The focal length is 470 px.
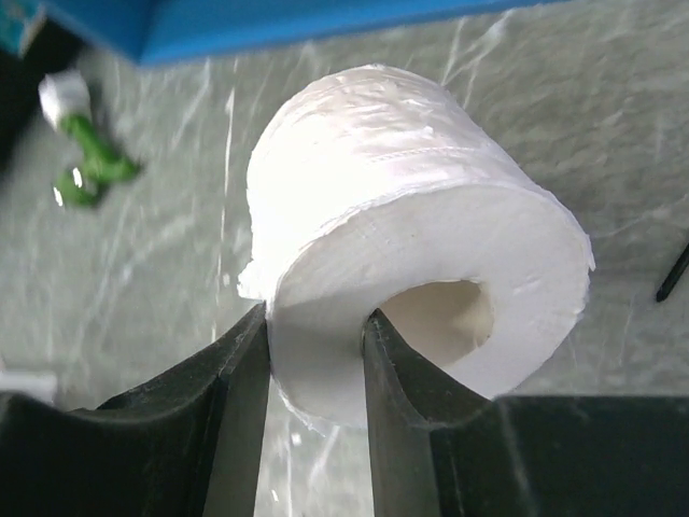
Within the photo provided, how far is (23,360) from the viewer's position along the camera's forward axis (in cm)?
49.4

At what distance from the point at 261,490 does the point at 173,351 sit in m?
0.140

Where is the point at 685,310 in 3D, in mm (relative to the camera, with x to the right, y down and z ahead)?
(193, 30, 266)

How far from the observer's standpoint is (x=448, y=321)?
0.159 m

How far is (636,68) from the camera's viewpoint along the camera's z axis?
29.5cm

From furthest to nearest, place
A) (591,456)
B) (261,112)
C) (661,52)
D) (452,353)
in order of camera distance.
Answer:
(261,112) > (661,52) > (452,353) > (591,456)

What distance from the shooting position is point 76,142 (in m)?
0.511

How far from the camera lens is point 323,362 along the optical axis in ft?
0.469

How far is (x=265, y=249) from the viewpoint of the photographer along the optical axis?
0.450ft

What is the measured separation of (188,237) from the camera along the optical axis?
16.68 inches

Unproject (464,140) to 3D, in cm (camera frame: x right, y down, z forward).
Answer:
(3.5, -3.4, 13.7)

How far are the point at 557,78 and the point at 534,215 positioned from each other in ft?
0.764

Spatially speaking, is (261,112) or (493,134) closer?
(493,134)

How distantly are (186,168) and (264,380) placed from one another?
35.5cm

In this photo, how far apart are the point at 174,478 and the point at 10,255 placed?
59.6cm

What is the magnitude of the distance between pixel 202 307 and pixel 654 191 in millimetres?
344

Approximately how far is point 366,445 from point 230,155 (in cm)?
26.8

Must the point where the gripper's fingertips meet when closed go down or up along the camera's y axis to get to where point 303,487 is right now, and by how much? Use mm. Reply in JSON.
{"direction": "down", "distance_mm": 150}

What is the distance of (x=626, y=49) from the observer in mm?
299

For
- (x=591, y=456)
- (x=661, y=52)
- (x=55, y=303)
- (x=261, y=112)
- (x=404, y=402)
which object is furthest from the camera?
(x=55, y=303)

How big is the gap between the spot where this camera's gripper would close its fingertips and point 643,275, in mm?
225

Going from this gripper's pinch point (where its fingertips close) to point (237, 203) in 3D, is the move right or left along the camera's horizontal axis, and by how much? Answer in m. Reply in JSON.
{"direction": "left", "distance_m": 0.085}

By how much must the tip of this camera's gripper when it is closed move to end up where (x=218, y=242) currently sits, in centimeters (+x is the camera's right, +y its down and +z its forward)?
(-10.3, -3.2, 26.0)

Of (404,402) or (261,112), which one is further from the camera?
(261,112)

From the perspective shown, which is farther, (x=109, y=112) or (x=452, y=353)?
(x=109, y=112)

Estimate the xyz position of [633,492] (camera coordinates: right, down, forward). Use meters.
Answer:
(0.018, 0.015, 0.030)

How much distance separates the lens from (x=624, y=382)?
273 mm
